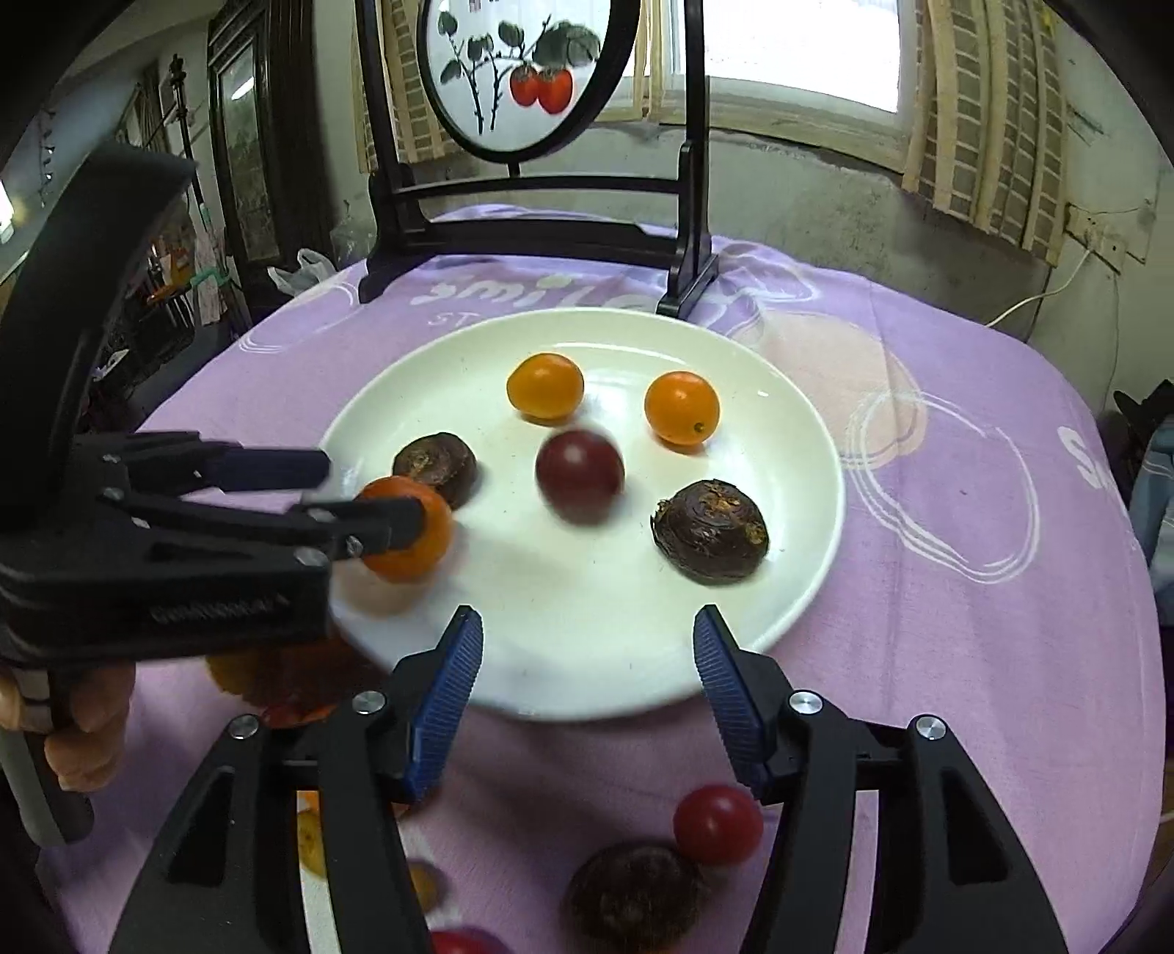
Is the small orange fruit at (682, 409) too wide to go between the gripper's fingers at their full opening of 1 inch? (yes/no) Yes.
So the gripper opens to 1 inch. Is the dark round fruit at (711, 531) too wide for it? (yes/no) Yes.
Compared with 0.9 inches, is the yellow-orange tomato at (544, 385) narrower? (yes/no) No.
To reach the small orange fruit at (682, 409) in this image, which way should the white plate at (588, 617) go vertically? Up.
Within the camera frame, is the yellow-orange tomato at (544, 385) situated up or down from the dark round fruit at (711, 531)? Up.
